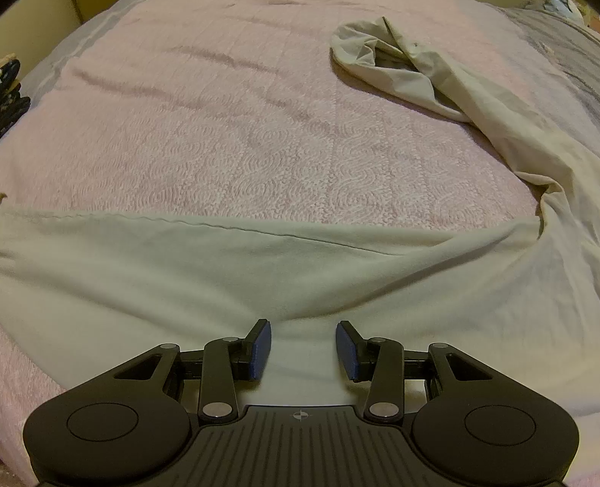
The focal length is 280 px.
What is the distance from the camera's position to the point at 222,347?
87mm

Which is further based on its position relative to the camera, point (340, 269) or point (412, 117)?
point (412, 117)

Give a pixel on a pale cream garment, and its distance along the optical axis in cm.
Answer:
(262, 271), 15.0 cm

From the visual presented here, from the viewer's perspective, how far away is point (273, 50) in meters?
0.291

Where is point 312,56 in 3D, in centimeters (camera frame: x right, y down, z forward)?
(1.6, -22.3, 28.1)

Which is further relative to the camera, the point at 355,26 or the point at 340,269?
the point at 355,26

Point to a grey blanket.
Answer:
(567,54)

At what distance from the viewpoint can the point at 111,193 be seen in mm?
181

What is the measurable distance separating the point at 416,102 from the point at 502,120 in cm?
8.5

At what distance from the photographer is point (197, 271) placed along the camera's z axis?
151 mm

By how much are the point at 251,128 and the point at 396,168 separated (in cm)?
11.5

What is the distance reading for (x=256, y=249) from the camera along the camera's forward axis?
15.4 centimetres

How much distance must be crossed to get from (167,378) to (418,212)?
0.163 metres

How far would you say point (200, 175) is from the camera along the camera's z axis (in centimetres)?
18.5

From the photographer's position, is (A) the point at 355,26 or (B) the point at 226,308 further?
(A) the point at 355,26

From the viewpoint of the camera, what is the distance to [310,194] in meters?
0.178

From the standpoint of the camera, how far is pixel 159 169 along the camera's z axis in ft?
0.625

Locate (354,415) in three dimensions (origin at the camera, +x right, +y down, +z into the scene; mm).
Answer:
(12, 38, 54)

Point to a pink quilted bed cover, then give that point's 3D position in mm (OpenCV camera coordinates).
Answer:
[244,130], at (-44, -91, 210)

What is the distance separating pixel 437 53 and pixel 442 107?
7.8cm
